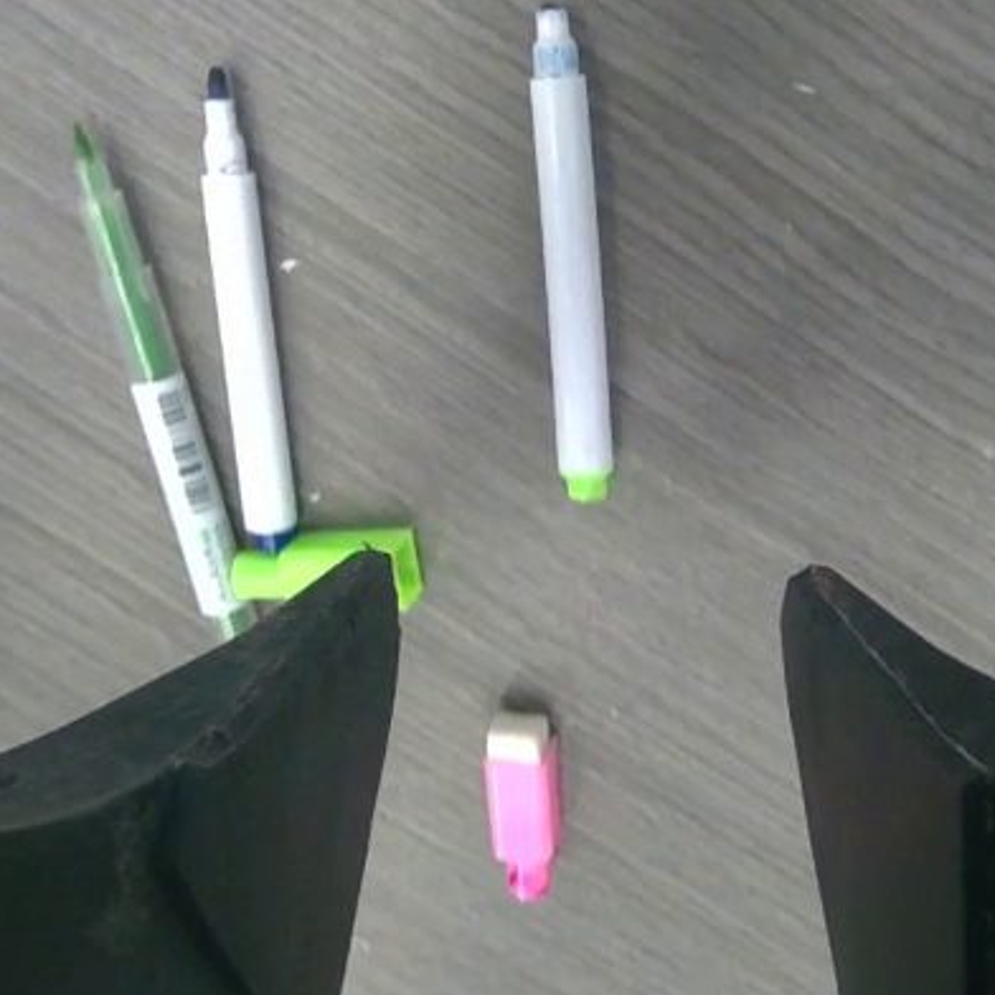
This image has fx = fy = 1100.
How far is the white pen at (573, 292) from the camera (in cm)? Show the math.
Actual size ≈ 8.2 cm
Edge pixels: (553, 5), (589, 502)
Size in the image = √((589 - 553)² + (502 - 5)²) = 498 px
Depth = focal length · actual size / size in the image = 1100 · 8.2 / 498 = 18.1 cm
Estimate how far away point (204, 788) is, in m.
0.078
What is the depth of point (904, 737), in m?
0.089
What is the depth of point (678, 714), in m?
0.218
